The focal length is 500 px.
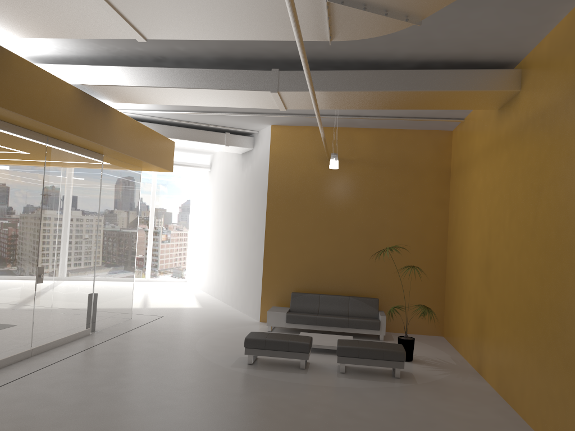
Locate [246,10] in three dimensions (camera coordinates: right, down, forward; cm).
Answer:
(-38, -193, 471)

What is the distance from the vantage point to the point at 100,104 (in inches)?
315

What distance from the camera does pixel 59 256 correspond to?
26.1 ft

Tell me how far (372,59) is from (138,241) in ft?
43.6

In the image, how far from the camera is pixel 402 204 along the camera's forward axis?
1101 cm

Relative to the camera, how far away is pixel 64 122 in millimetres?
7006

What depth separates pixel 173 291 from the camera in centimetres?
1576

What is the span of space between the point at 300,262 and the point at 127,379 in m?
5.35

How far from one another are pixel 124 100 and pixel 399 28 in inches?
195

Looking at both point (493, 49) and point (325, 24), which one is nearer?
point (325, 24)

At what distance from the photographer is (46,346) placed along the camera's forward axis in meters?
7.71

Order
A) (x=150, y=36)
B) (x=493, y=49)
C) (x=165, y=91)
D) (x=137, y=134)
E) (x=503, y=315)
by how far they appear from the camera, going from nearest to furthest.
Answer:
1. (x=150, y=36)
2. (x=493, y=49)
3. (x=503, y=315)
4. (x=165, y=91)
5. (x=137, y=134)

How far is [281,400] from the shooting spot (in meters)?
6.04

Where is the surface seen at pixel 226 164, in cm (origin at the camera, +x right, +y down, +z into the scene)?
(-180, -150, 1468)

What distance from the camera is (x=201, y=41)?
6.57 m

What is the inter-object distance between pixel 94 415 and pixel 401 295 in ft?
23.9

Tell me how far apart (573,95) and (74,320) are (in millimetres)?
7966

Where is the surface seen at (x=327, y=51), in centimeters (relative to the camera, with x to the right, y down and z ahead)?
(54, -220, 669)

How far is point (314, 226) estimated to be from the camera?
11.2 m

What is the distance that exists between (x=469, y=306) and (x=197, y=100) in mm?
5772

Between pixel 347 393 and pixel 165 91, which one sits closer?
pixel 347 393

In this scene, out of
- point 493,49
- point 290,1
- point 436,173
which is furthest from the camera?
point 436,173

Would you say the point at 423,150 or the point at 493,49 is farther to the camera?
the point at 423,150
